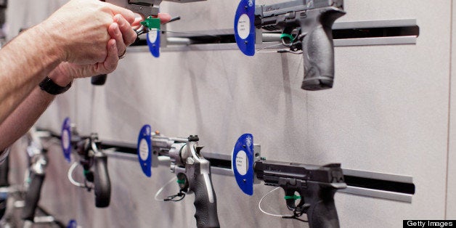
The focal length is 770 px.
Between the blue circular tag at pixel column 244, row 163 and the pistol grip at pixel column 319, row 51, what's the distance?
about 0.29 metres
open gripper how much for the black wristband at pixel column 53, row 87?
about 0.02 metres
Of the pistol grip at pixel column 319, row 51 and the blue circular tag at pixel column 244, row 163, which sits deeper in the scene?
the blue circular tag
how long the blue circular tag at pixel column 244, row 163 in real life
about 0.11 metres
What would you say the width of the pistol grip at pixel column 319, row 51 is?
about 0.05 metres
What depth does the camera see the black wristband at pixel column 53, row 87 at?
about 1.43 metres
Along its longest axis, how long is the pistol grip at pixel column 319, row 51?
about 0.12 metres
